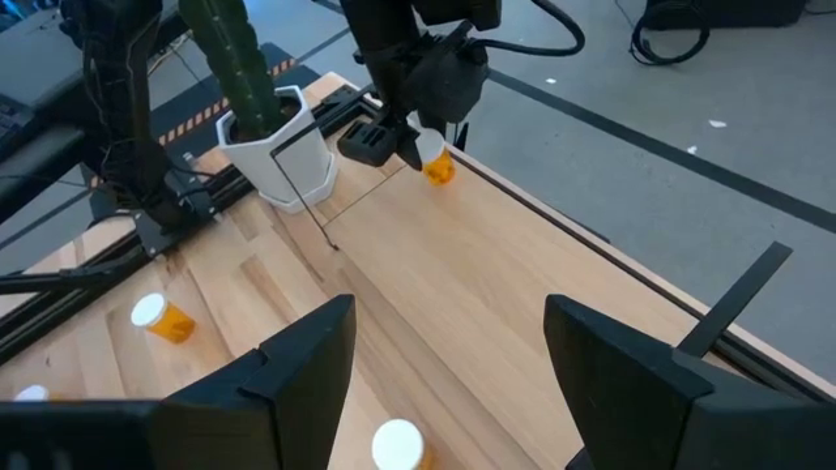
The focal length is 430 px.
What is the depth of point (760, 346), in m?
0.376
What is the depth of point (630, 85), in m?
1.886
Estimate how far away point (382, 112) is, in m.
0.427
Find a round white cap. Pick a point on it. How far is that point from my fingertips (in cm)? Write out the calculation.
Where the fingertips would meet: pixel (455, 310), depth ≈ 10.9 cm
Round white cap: pixel (149, 308), depth ≈ 52.5 cm
Ahead = object depth − fingertip depth = 52.5 − 10.9 = 41.6 cm
Right of the fingertips ≈ -33.9 cm
Down from the fingertips ≈ 7.0 cm
Distance = √(ahead² + right² + down²) = √(41.6² + (-33.9)² + 7.0²) = 54.1 cm
